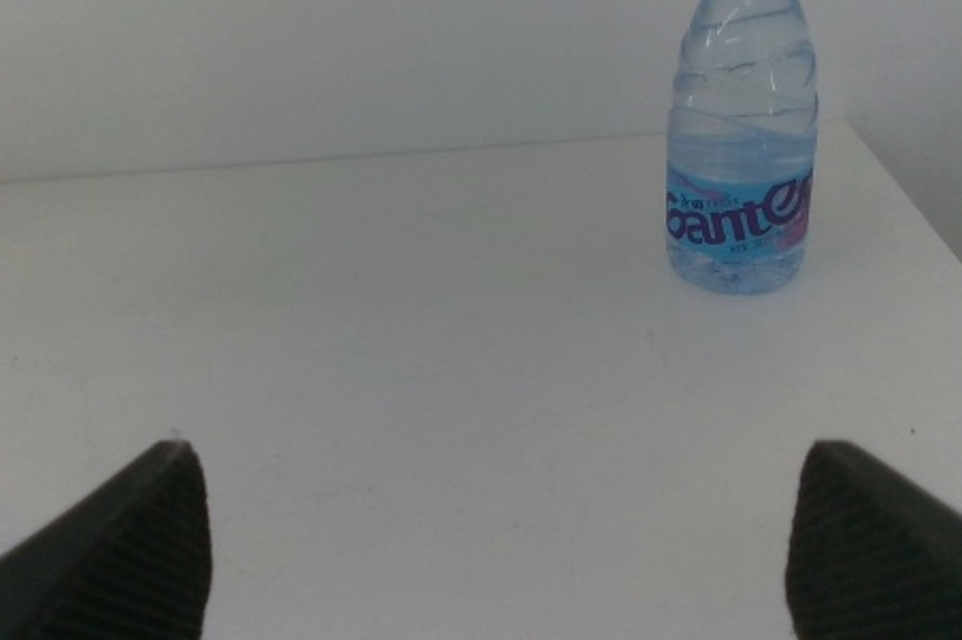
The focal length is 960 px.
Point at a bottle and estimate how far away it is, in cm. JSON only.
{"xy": [743, 88], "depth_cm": 40.4}
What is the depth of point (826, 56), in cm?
59.1
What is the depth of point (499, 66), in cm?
60.6
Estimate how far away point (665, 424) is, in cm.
38.3
